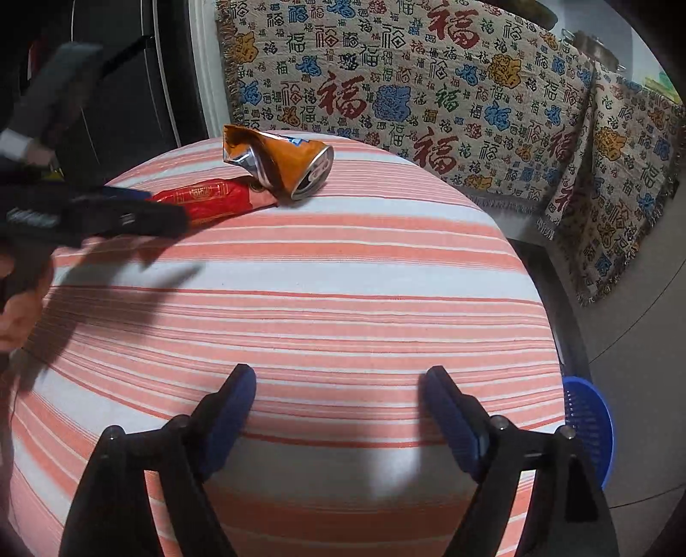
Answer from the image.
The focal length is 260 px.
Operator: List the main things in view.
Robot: crushed can, red wrapper, striped tablecloth, patterned fabric, blue basket, black grippers
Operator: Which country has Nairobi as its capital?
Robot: Kenya
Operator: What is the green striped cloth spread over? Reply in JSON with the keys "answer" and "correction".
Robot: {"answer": "a table", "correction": "the striped cloth is pink and white, not green"}
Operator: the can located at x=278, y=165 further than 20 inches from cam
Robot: no
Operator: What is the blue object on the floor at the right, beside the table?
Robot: a blue plastic basket
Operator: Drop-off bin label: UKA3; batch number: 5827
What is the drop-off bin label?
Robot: UKA3
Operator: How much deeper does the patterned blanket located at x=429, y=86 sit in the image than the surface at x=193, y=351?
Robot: 12.1 inches
